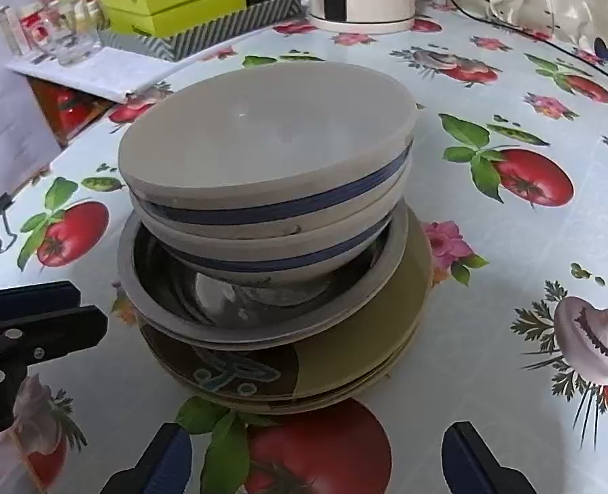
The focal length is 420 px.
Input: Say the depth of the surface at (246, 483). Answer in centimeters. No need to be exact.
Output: Depth: 16 centimeters.
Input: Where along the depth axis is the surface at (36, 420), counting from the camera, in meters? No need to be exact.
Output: About 0.19 meters from the camera.
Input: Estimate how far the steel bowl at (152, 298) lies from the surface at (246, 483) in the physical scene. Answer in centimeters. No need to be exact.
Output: Looks like 9 centimeters.
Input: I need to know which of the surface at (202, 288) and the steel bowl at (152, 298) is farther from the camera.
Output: Probably the surface at (202, 288).
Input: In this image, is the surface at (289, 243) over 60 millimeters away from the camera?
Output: yes
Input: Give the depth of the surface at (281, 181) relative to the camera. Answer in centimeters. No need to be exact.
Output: 11 centimeters or so.
